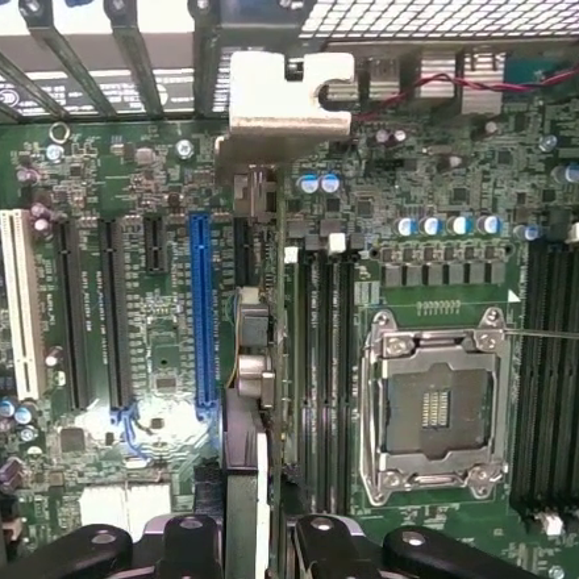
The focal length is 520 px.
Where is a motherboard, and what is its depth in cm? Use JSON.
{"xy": [108, 257], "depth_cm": 23.3}
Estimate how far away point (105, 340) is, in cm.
24.6
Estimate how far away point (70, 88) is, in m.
0.185
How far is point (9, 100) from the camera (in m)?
0.195
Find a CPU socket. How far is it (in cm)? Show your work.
Location: (432, 382)
Edge pixels: (361, 406), (507, 406)
Apparent size = 507 - 361 = 146 px
True size ≈ 7.6 cm
Distance = focal length · true size / apparent size = 520 · 7.6 / 146 = 27.1 cm
